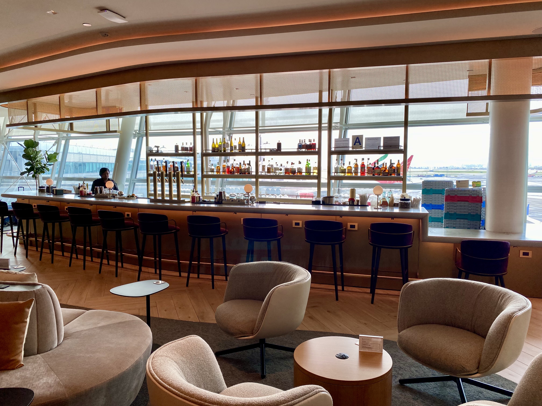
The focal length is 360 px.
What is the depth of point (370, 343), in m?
2.326
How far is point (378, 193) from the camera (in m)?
5.449
